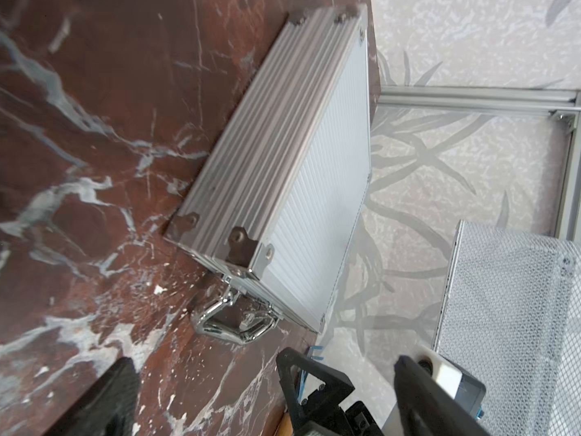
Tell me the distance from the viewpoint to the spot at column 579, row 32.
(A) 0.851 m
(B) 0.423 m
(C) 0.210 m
B
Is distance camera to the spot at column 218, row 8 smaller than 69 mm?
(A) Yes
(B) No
B
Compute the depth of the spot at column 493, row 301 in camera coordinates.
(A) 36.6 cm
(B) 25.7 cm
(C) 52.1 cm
C
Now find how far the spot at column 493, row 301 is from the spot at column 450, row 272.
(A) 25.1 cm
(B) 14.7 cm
B
